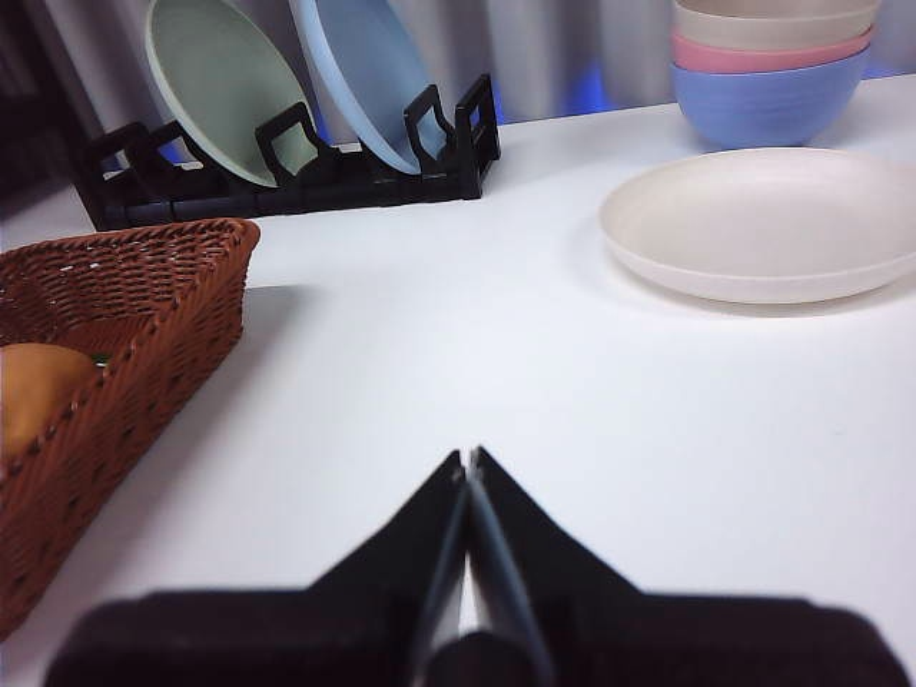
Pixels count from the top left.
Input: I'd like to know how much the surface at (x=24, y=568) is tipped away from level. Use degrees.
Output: 70°
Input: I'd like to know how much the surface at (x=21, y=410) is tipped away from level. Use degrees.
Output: 43°
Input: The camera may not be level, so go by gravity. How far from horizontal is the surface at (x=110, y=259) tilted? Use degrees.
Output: 73°
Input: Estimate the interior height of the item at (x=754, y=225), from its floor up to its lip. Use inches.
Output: 1 inch
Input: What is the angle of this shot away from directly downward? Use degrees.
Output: 58°
